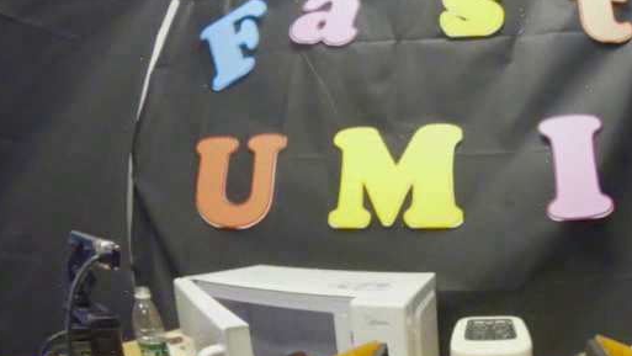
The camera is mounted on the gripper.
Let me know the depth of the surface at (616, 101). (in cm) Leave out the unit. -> 78.1
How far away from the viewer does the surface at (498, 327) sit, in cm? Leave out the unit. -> 59.2
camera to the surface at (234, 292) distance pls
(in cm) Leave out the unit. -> 64.6
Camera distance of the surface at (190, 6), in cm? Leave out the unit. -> 140.4
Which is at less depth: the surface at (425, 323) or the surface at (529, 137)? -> surface at (425, 323)
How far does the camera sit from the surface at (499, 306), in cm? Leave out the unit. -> 83.5
